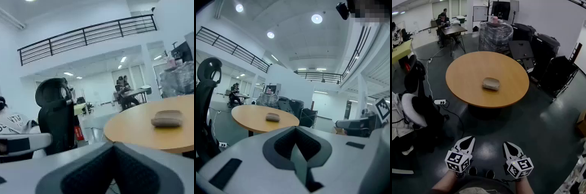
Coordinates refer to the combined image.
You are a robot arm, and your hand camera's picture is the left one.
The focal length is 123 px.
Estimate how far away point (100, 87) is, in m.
7.343
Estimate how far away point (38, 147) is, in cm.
17.0
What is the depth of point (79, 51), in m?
4.738
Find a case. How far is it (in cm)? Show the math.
Location: (168, 118)
Edges: (151, 119), (183, 119)
Size in pixels = 183 - 151 = 32 px
Physical size: about 16.3 cm
Depth = focal length * physical size / size in pixels = 123 * 16.3 / 32 = 62.7 cm
